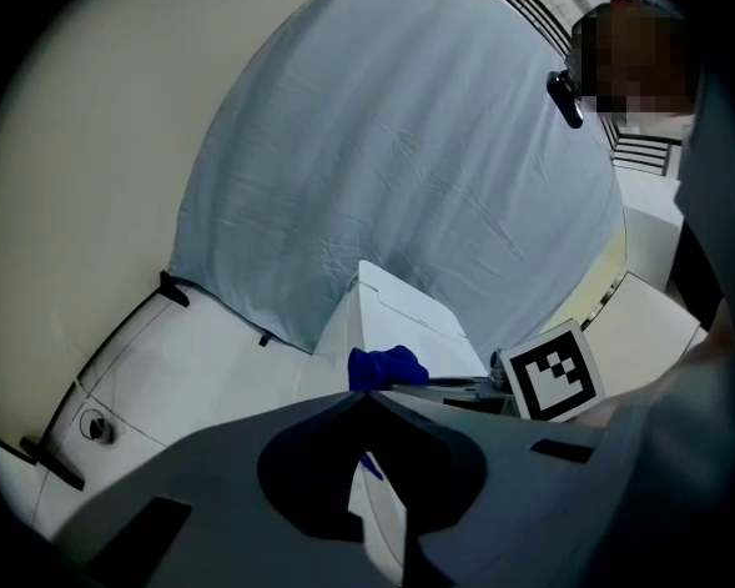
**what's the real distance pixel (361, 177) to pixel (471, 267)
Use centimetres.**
About 52.3 cm apart.

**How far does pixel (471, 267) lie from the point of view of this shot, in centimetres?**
It's roughly 68.3 cm from the lens.

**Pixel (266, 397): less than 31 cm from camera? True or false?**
False.

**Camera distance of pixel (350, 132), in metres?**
Roughly 0.458 m.

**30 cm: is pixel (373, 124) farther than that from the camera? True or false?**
True.

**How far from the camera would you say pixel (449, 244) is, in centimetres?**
Estimated at 63.4 cm.

